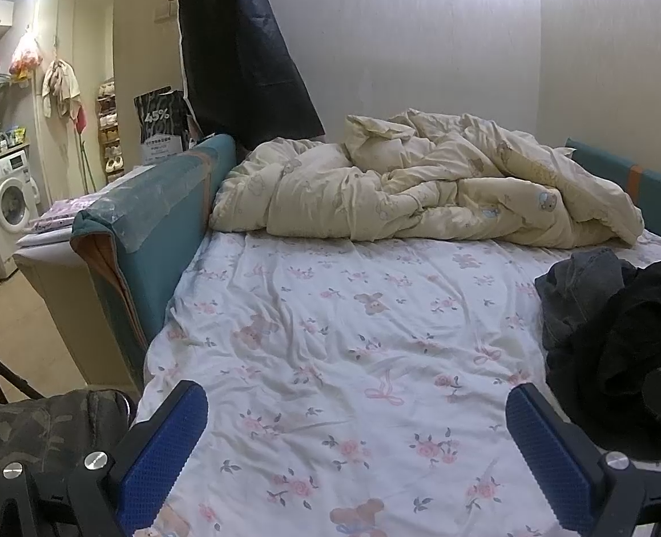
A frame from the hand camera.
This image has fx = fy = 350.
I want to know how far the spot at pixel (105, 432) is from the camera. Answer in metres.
0.304 metres from the camera.
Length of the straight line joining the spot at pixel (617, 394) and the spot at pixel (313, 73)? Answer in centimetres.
I'd say 150.4 centimetres.
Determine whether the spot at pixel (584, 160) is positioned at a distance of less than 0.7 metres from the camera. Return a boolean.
False
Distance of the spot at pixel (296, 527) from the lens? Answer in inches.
The depth is 10.0 inches.
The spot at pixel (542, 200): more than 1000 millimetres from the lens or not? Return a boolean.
False
